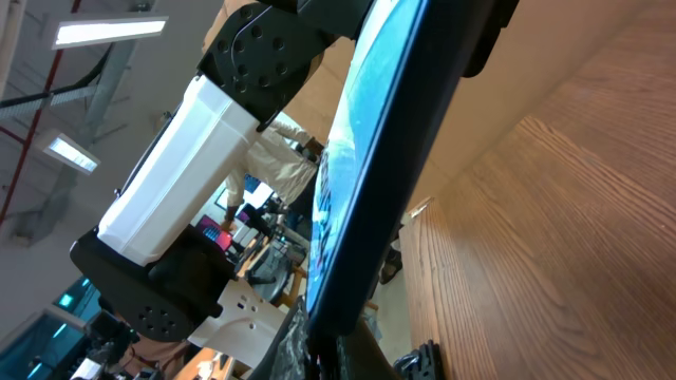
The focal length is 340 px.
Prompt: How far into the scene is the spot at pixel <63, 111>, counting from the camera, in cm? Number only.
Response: 354

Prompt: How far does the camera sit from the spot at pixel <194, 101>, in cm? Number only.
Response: 24

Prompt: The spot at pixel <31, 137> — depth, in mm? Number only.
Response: 3426

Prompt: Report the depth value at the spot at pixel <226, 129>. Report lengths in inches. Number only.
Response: 10

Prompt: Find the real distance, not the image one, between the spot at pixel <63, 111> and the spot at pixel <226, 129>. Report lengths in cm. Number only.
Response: 437

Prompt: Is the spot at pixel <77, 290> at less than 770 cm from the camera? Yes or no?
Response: Yes

